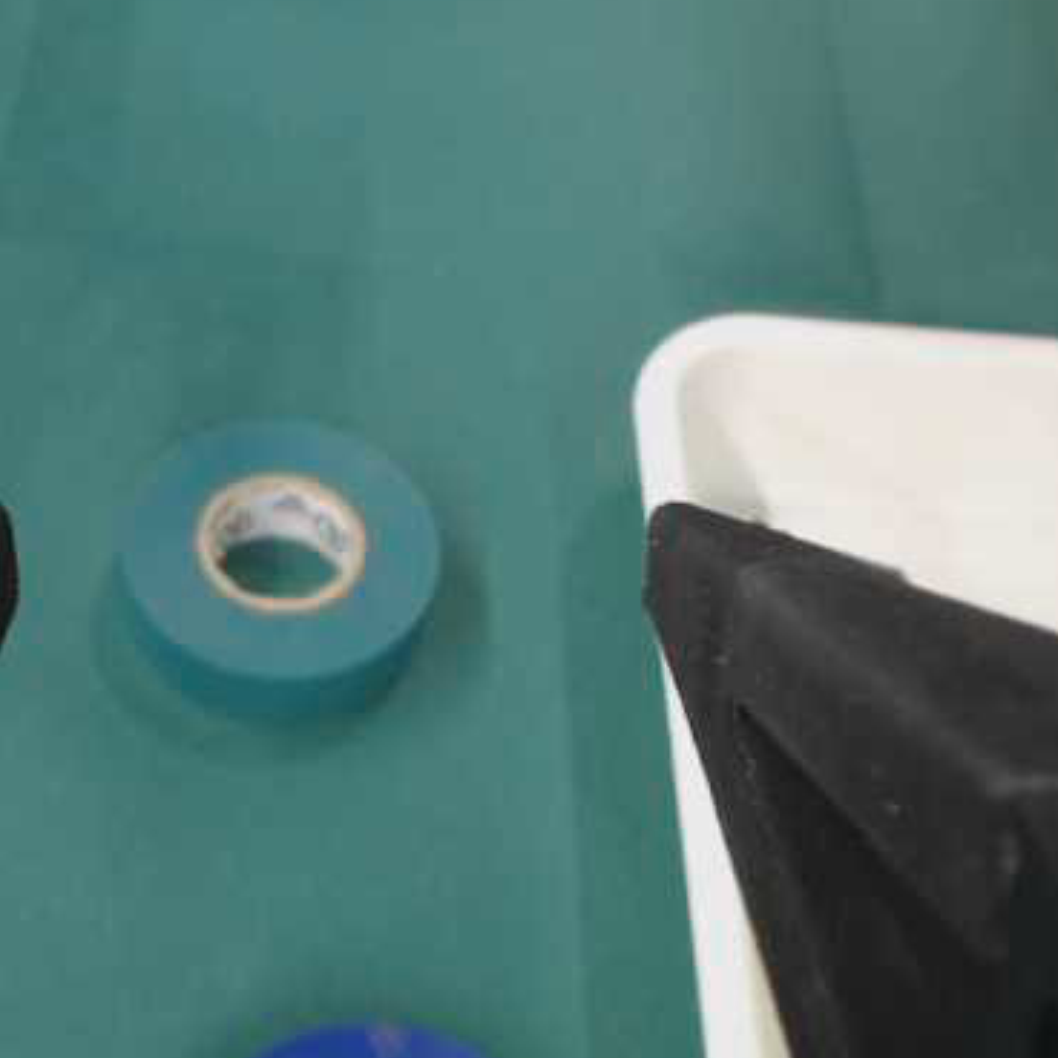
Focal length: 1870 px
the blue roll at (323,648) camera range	384 mm
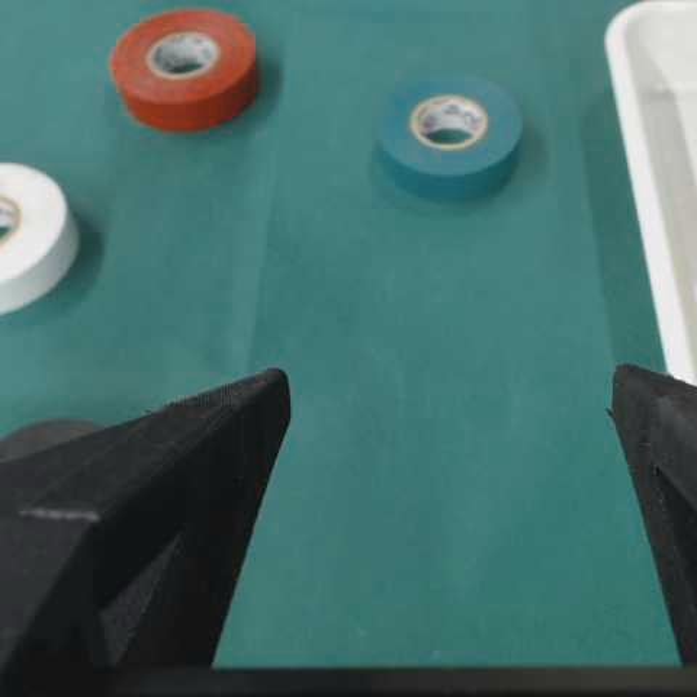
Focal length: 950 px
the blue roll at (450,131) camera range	474 mm
